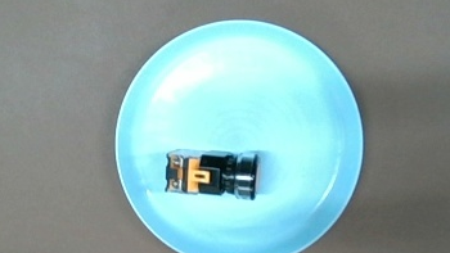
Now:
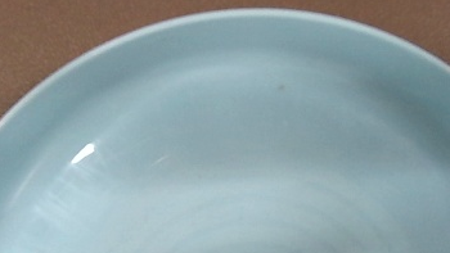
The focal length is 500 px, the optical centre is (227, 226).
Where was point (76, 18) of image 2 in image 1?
[176, 20]
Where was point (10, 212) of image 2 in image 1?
[149, 93]
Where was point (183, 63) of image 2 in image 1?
[215, 39]
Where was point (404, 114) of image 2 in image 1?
[297, 60]
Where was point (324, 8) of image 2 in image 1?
[270, 18]
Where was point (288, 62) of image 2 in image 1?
[253, 39]
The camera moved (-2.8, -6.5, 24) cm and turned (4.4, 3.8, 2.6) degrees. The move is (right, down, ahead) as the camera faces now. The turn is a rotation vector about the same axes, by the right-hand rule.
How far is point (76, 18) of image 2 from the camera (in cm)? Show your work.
Same point in image 1: (176, 20)
Lens distortion: small
Corrected for the turn = (176, 20) rotated by (-4.4, -3.8, -2.6) degrees = (136, 65)
Parallax in x = 136 - 76 = 60 px
Pixels from centre = 136 - 227 = -91 px
Depth = (focal length * move right - pixels from centre * move ahead) / parallax = (500 * (-2.8) - (-91) * 24) / 60 = (-1400 - (-2184)) / 60 = 784 / 60 = 13.1 cm
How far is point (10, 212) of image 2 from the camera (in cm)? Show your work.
Same point in image 1: (149, 93)
Lens distortion: small
Corrected for the turn = (149, 93) rotated by (-4.4, -3.8, -2.6) degrees = (111, 136)
Parallax in x = 111 - 10 = 101 px
Pixels from centre = 111 - 227 = -116 px
Depth = (focal length * move right - pixels from centre * move ahead) / parallax = (500 * (-2.8) - (-116) * 24) / 101 = (-1400 - (-2784)) / 101 = 1384 / 101 = 13.7 cm
